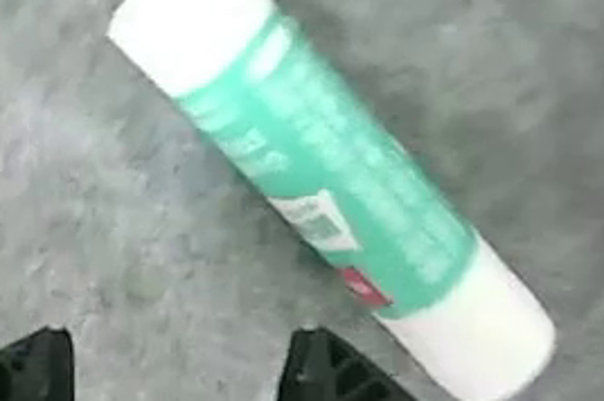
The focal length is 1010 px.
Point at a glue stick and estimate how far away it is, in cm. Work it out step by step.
Location: (330, 170)
Edge pixels: (291, 224), (389, 131)
Size in pixels = √((389 - 291)² + (224 - 131)²) = 135 px
True size ≈ 2.0 cm
Depth = focal length × true size / size in pixels = 1010 × 2.0 / 135 = 15.0 cm
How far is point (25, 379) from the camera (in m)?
0.118
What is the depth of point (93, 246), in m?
0.164
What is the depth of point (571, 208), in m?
0.169
